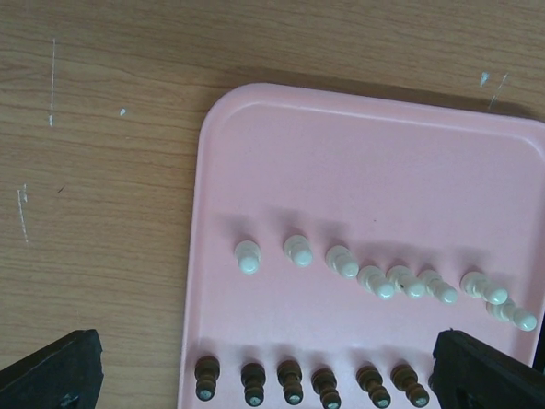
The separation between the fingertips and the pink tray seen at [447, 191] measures 0.175 meters.
